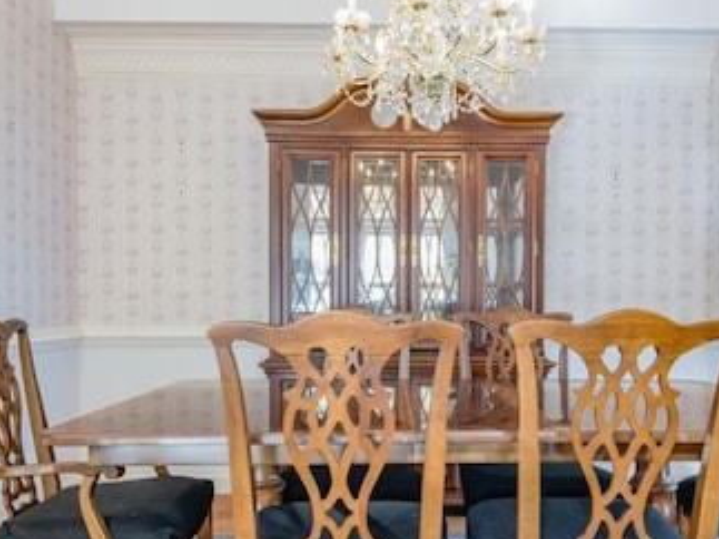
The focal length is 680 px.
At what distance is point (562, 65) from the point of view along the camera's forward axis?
146 inches

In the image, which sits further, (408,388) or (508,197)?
(508,197)

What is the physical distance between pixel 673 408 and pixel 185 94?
10.5 feet

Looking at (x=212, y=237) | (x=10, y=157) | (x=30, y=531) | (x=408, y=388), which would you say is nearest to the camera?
(x=30, y=531)

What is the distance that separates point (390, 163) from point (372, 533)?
2.09m

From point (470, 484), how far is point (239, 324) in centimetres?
117

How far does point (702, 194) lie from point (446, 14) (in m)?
2.21

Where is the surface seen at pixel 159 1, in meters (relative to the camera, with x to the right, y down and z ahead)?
(-0.99, -1.33, 3.60)

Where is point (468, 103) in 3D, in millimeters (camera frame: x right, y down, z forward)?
(513, -762, 3201)

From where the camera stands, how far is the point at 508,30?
7.18 feet

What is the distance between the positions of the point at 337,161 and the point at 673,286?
1.95 metres

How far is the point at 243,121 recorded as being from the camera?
12.4 feet

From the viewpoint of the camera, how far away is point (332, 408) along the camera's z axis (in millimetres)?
1269

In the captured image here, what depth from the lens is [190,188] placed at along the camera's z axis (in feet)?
12.5

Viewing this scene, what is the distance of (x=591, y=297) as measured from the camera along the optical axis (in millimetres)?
3666

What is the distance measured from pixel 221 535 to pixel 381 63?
81.0 inches

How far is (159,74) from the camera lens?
3.82 meters

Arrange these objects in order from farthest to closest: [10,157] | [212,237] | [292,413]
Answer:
[212,237] → [10,157] → [292,413]

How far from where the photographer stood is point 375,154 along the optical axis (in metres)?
3.28

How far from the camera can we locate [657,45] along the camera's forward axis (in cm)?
361

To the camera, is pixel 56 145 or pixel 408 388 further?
pixel 56 145

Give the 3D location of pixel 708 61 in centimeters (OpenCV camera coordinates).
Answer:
(187, -111, 361)

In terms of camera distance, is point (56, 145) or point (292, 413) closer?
point (292, 413)
